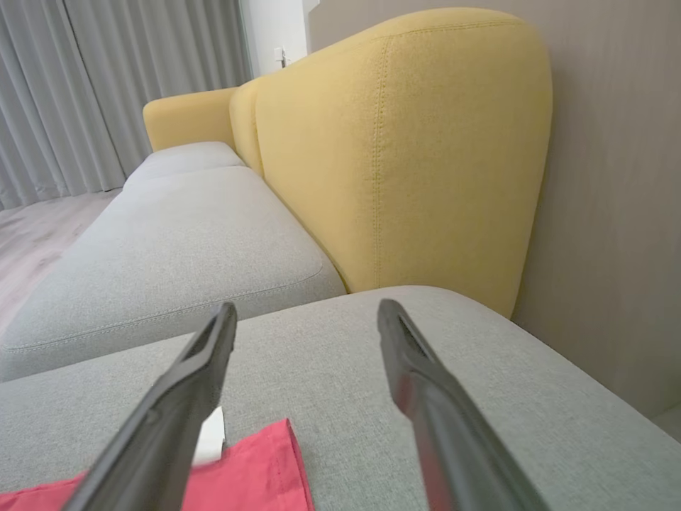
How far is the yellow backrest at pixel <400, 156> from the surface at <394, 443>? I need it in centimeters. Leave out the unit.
35.8

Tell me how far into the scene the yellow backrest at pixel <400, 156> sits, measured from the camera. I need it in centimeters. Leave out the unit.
48.1

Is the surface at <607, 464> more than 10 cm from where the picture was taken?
Yes.

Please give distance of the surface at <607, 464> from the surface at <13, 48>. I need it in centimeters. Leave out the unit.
396.4

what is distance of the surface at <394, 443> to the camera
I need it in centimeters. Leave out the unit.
23.5

